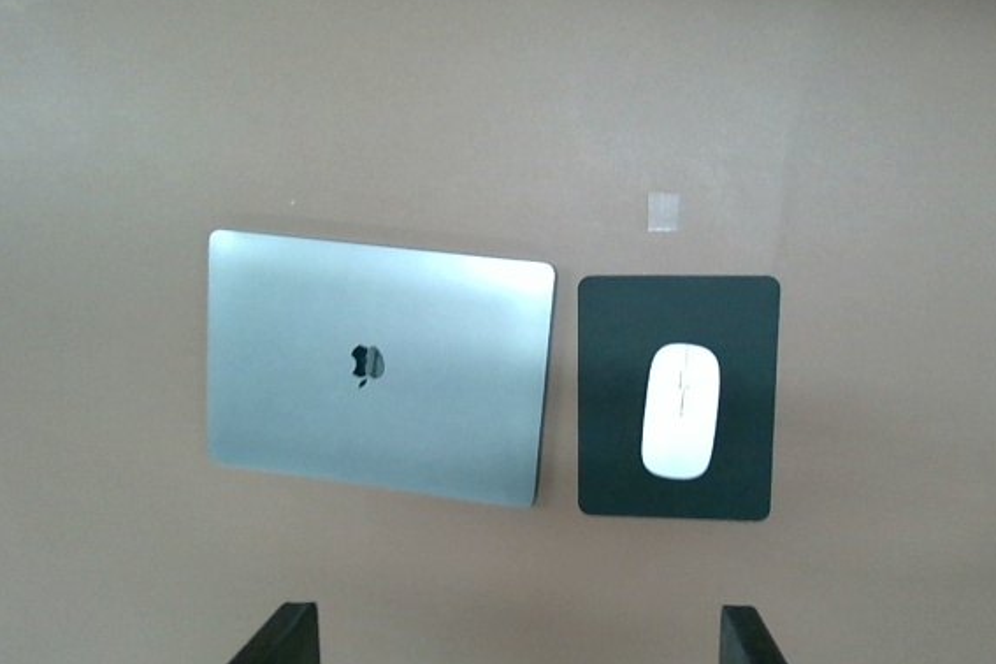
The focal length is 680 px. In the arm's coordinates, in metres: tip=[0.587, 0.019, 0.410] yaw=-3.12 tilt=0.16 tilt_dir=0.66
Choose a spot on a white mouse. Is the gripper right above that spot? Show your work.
White mouse: at (682, 401)
Spot straight below the gripper: (616, 347)
Gap right in the picture ≈ 0.055 m
Gap up in the picture ≈ -0.045 m
Picture right, in the arm's axes = (cos(yaw), sin(yaw)) = (cos(-3.12), sin(-3.12)) = (-1.000, -0.022)
Picture up, in the arm's axes = (-sin(yaw), cos(yaw)) = (0.022, -1.000)
Move = gap right * picture right + gap up * picture up = 0.055 * (-1.000, -0.022) + (-0.045) * (0.022, -1.000) = (-0.056, 0.044) m
Goal = tip + move = (0.587, 0.019) + (-0.056, 0.044) = (0.531, 0.063) m
Distance to move = sqrt((-0.056)^2 + 0.044^2) = 0.071 m
Lined up (within 0.02 m)? 0.071 >= 0.02, so no
